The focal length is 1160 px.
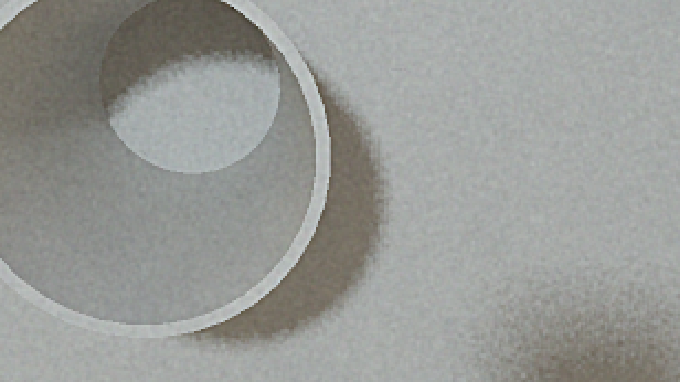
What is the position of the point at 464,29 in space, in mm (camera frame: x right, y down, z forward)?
(35, -46, 327)

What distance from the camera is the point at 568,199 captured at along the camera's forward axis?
1.117 feet

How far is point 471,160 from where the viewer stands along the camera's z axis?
337mm

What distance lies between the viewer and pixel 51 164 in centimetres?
28.9

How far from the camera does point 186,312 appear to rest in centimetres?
25.6

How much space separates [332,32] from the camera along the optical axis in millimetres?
328

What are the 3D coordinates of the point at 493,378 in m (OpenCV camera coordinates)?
(0.047, 0.058, 0.355)

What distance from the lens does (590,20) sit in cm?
32.7

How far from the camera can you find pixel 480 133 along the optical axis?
0.335 meters

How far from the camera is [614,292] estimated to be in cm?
34.8
